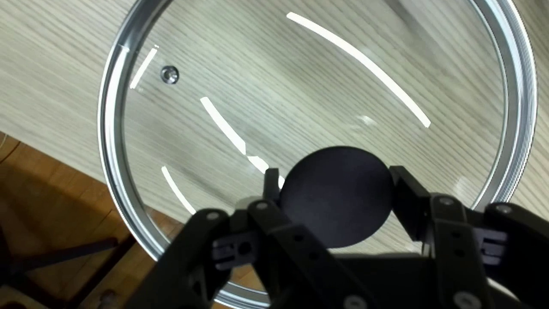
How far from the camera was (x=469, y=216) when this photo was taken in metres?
0.123

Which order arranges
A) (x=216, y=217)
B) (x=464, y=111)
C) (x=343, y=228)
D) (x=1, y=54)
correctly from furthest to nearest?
(x=464, y=111) → (x=1, y=54) → (x=343, y=228) → (x=216, y=217)

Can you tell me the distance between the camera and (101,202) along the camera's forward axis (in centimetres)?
124.2

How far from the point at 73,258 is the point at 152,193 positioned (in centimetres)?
122.3

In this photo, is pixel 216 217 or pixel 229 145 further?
pixel 229 145

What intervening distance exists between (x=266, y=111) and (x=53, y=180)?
1.245 metres

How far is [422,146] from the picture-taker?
0.961 ft

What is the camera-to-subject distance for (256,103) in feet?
0.862

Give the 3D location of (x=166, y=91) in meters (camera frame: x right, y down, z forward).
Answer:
(-0.089, -0.051, 0.255)

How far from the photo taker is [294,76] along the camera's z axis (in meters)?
0.253

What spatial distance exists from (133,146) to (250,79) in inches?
4.75

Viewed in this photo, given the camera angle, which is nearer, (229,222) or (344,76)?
(229,222)

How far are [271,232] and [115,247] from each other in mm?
1454

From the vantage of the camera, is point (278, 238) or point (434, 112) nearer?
point (278, 238)

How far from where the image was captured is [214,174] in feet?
0.968

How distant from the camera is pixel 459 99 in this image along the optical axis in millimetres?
272

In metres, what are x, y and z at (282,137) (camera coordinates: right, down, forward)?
(0.005, -0.015, 0.279)

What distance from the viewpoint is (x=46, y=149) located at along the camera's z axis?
0.273 meters

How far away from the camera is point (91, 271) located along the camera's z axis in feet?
4.594

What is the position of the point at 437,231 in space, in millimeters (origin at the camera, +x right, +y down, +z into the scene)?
(51, 24, 100)

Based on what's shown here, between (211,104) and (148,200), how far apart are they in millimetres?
118

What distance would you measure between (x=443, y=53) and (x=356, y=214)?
0.594 ft

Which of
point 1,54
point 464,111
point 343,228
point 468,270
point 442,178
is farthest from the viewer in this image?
point 442,178
